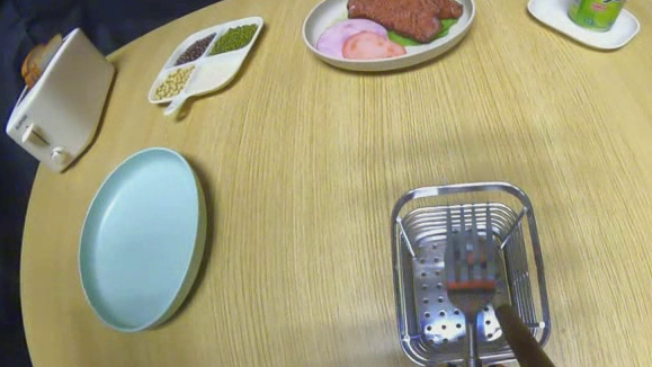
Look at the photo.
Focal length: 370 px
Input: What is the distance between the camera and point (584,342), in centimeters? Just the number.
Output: 20
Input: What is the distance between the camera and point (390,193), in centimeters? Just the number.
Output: 31
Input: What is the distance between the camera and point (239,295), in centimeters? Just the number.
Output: 32
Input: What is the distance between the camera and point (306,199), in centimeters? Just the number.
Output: 33
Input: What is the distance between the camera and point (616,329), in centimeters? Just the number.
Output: 20
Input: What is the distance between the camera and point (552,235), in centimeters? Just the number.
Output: 25
